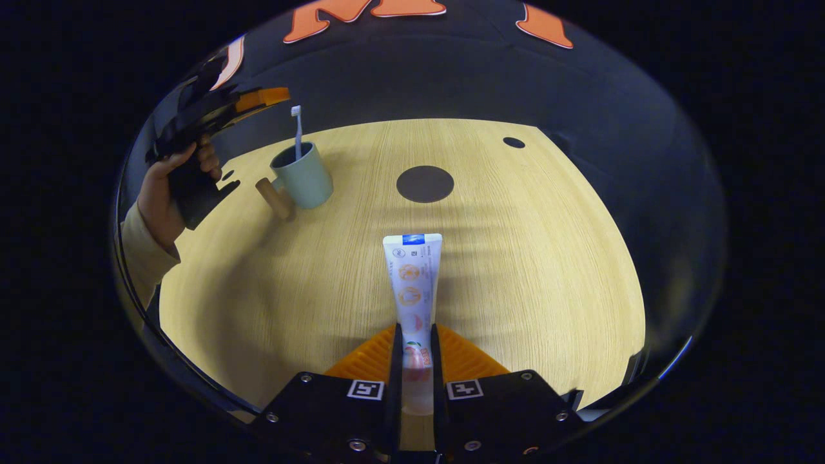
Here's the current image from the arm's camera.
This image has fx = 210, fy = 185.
The true width of the dark round coaster @ (425, 183) is 9 centimeters.
From where the picture was taken, the counter @ (528, 258) is about 24 centimeters away.
The vector from the toothpaste @ (413, 277) to the pale green cup @ (303, 175) has a length of 26 centimeters.
The pale green cup @ (303, 175) appears at a camera distance of 26 centimeters.
